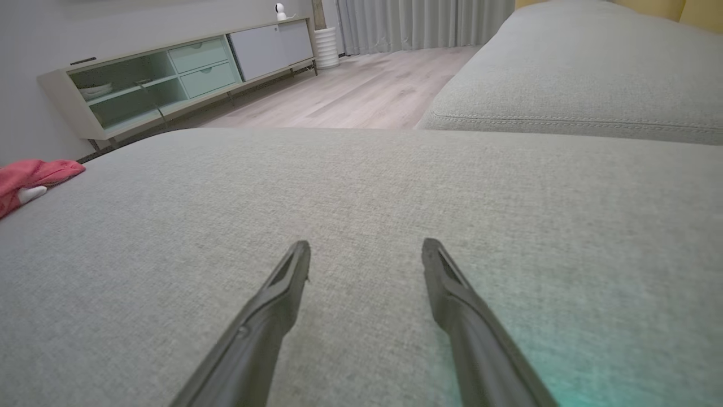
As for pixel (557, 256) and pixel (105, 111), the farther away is pixel (105, 111).
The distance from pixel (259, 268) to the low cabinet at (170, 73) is 83.6 inches.
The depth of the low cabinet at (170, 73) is 65.2 inches.
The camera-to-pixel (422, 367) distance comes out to 3.3 inches.
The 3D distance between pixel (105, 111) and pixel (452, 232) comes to 80.3 inches.
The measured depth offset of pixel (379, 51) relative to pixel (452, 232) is 126.3 inches.
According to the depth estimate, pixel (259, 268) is 5.1 inches from the camera.
